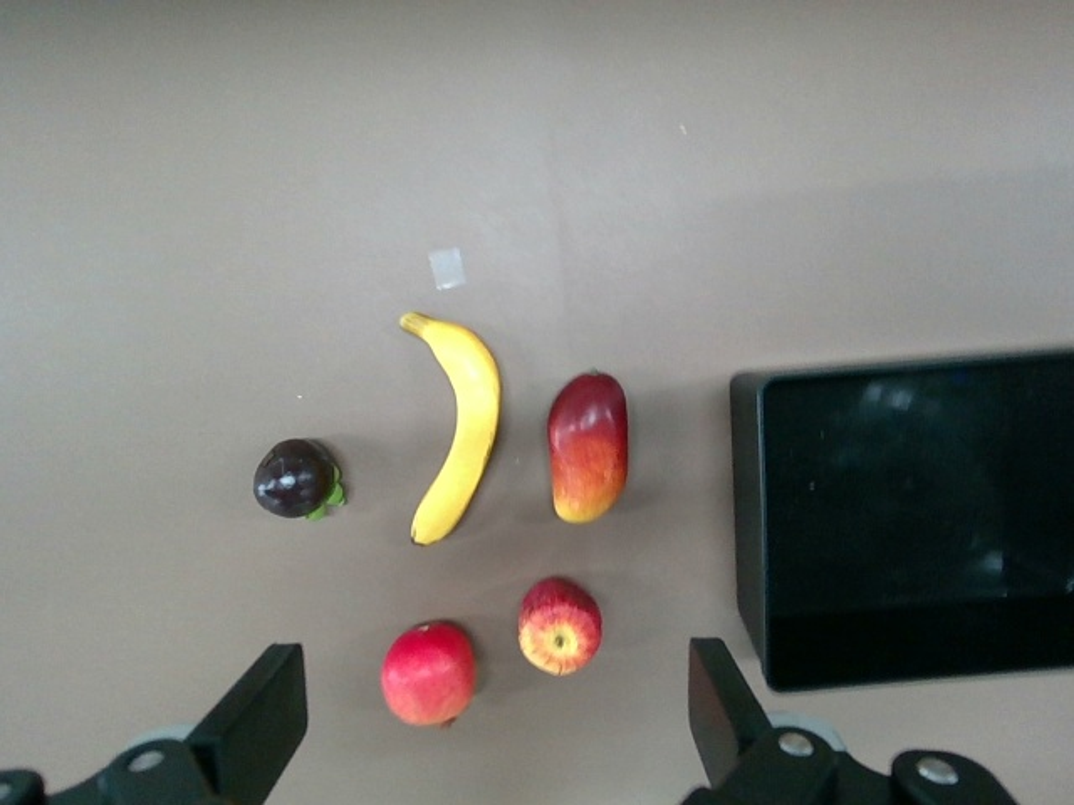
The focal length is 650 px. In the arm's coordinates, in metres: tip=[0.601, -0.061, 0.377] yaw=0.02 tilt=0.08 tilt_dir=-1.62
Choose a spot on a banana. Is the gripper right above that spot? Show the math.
Banana: pixel (467, 361)
Spot straight below the gripper: (532, 408)
Offset right in the image ≈ -0.050 m
Offset up in the image ≈ 0.043 m
Image right, in the arm's axes = (cos(yaw), sin(yaw)) = (cos(0.02), sin(0.02)) = (1.000, 0.020)
Image up, in the arm's axes = (-sin(yaw), cos(yaw)) = (-0.020, 1.000)
Move = offset right * image right + offset up * image up = -0.050 * (1.000, 0.020) + 0.043 * (-0.020, 1.000) = (-0.051, 0.042) m
Target = tip + move = (0.601, -0.061) + (-0.051, 0.042) = (0.550, -0.019) m
Distance to move = sqrt((-0.051)^2 + 0.042^2) = 0.066 m
Lined up (within 0.02 m)? 0.066 >= 0.02, so no
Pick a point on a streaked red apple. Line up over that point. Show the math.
Streaked red apple: pixel (561, 624)
Spot straight below the gripper: (532, 408)
Offset right in the image ≈ 0.020 m
Offset up in the image ≈ -0.162 m
Image right, in the arm's axes = (cos(yaw), sin(yaw)) = (cos(0.02), sin(0.02)) = (1.000, 0.020)
Image up, in the arm's axes = (-sin(yaw), cos(yaw)) = (-0.020, 1.000)
Move = offset right * image right + offset up * image up = 0.020 * (1.000, 0.020) + (-0.162) * (-0.020, 1.000) = (0.023, -0.162) m
Target = tip + move = (0.601, -0.061) + (0.023, -0.162) = (0.624, -0.223) m
Distance to move = sqrt(0.023^2 + (-0.162)^2) = 0.164 m
Lined up before moving (within 0.02 m)? 0.164 >= 0.02, so no
